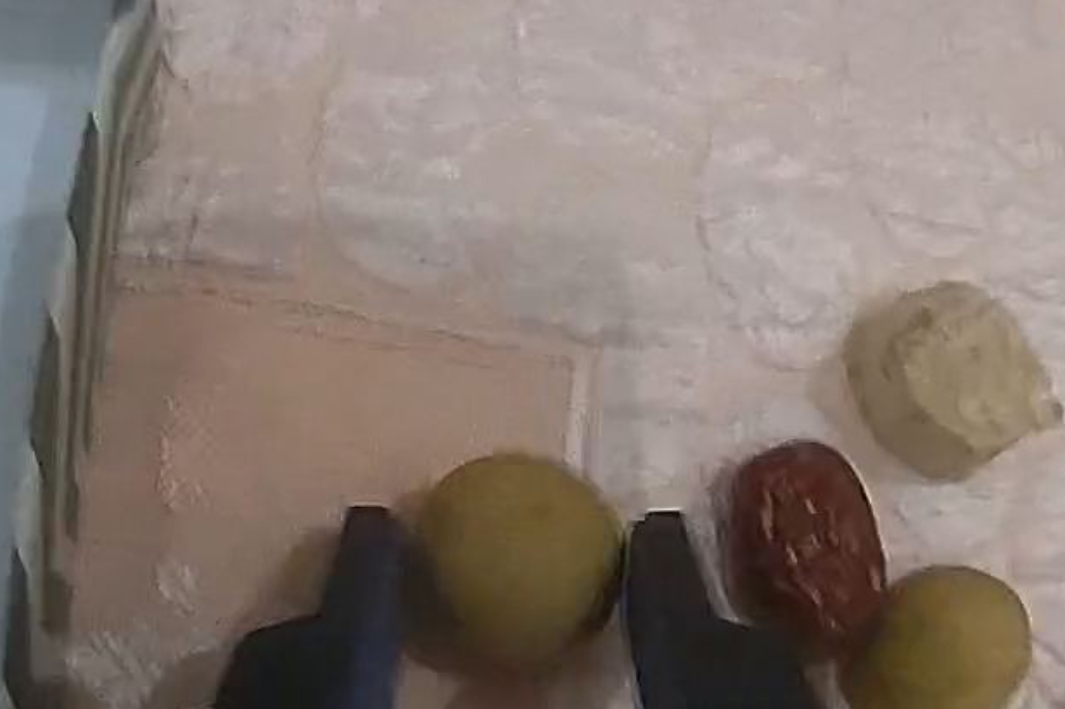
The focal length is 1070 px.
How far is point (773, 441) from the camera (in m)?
0.145
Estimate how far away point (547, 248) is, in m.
0.148
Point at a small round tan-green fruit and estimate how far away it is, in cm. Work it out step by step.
Pixel: (524, 542)
Edges: (479, 461), (571, 645)
Size in pixels = √((571 - 479)² + (645 - 461)²) = 206 px
Physical size ≈ 2.3 cm
Depth = focal length · physical size / size in pixels = 1070 · 2.3 / 206 = 11.9 cm
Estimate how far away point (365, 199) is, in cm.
14.5
